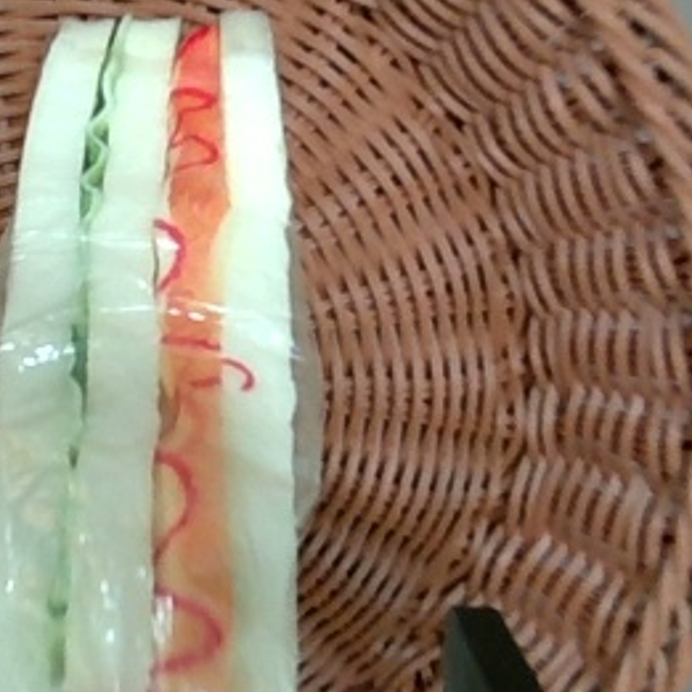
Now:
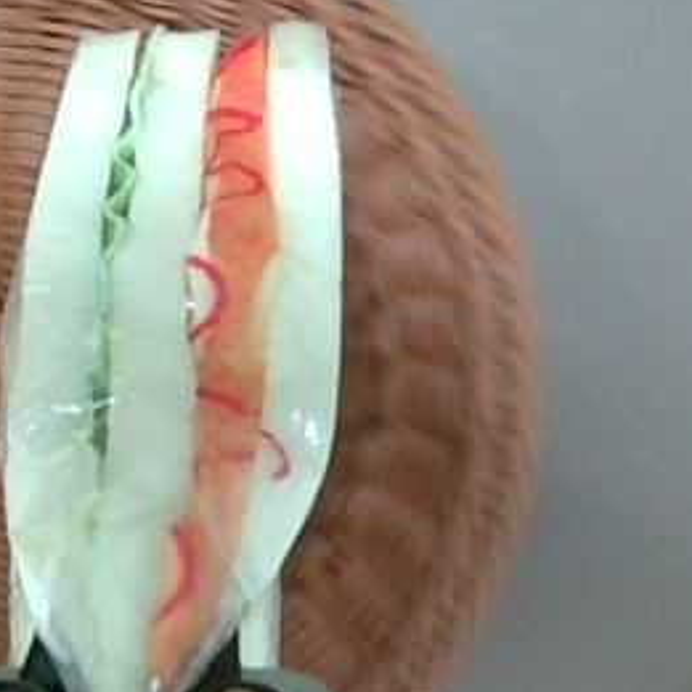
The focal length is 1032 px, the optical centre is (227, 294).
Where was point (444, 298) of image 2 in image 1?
[650, 396]
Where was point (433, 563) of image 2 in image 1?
out of view
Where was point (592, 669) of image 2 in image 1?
out of view
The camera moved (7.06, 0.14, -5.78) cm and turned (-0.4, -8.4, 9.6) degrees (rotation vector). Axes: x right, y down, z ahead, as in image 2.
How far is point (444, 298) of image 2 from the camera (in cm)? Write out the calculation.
Match in image 1: (650, 396)
Lens distortion: small
Without the rotation = (650, 396) rotated by (0.4, 8.4, -9.6) degrees = (850, 306)
Disparity in x = 850 - 444 = 406 px
Pixels from centre = 850 - 227 = 623 px
Depth = (focal length * move right - pixels from centre * move ahead) / disparity = (1032 * 7.06 - 623 * (-5.78)) / 406 = (7285.92 - (-3600.94)) / 406 = 10886.86 / 406 = 26.8 cm
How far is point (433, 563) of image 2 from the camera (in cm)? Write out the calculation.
Match in image 1: out of view, so can't triangulate
Depth: about 27.2 cm
